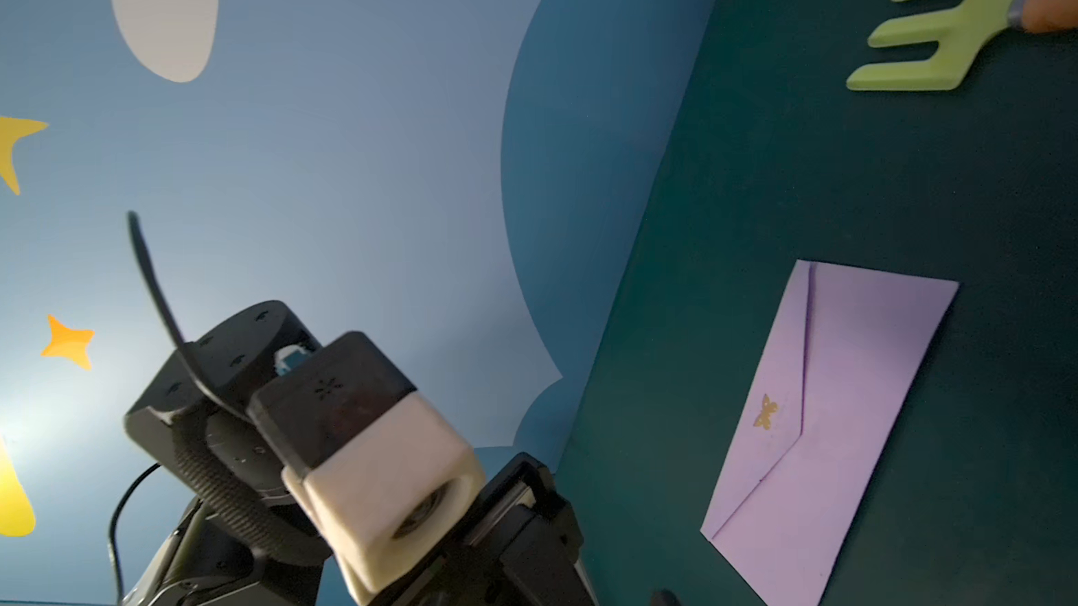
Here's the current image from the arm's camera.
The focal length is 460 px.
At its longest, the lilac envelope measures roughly 21.9 cm.
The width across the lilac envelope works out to 10.1 cm.
